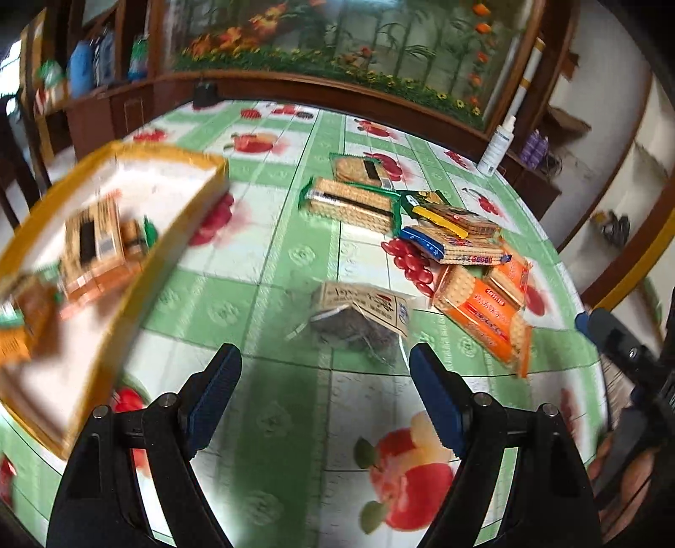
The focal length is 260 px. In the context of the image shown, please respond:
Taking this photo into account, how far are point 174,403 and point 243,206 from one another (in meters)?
0.213

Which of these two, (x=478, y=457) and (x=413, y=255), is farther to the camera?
(x=413, y=255)

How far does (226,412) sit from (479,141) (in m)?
1.494

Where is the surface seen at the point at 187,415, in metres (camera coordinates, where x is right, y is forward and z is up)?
(-0.041, 0.062, -0.041)

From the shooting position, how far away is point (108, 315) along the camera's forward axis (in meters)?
0.141

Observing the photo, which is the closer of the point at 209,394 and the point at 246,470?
the point at 209,394

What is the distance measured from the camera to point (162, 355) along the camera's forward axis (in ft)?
0.461

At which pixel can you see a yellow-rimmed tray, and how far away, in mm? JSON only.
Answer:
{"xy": [203, 162], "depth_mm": 233}

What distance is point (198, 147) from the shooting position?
1.012 ft

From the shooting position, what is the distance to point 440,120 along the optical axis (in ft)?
3.315

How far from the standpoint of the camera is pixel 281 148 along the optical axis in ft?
1.116

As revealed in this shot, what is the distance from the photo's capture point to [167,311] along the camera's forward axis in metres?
0.160

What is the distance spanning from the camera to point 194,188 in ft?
0.798

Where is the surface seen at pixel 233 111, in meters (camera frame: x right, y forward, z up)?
(-0.182, 0.423, 0.331)

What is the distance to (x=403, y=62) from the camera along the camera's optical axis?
875mm

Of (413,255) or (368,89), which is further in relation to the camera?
(368,89)

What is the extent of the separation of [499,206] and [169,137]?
602 millimetres

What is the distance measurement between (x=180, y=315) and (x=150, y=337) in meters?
0.028
